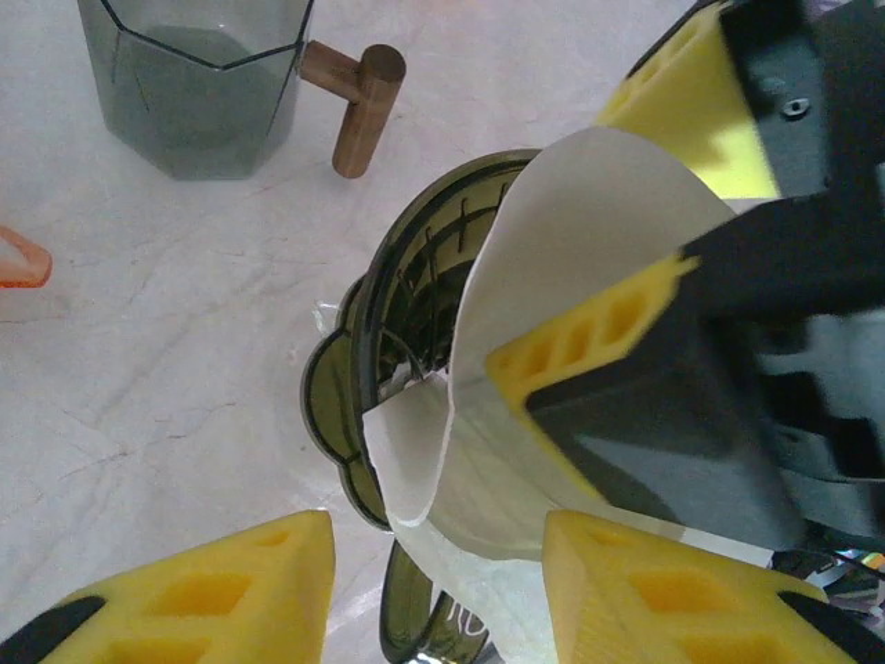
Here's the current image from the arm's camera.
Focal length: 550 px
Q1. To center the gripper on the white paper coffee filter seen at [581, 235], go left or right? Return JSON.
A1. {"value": "right"}

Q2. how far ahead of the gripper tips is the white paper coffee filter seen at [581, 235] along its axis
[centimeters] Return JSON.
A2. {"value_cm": 4.5}

